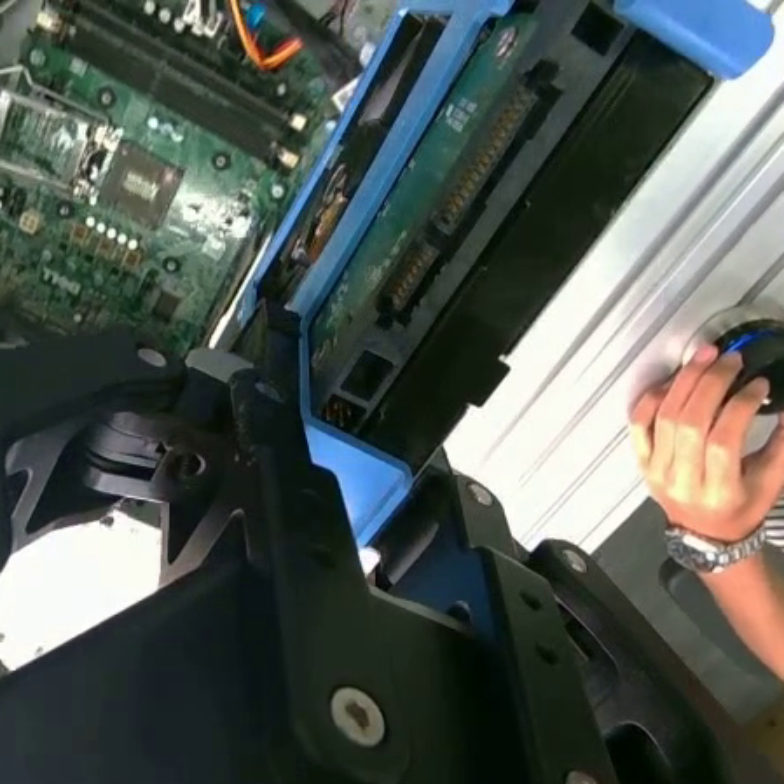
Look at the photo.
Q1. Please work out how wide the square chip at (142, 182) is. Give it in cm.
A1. Edge to edge, the square chip at (142, 182) spans 4.3 centimetres.

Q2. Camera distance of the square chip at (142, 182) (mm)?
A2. The distance from the camera to the square chip at (142, 182) is 427 millimetres.

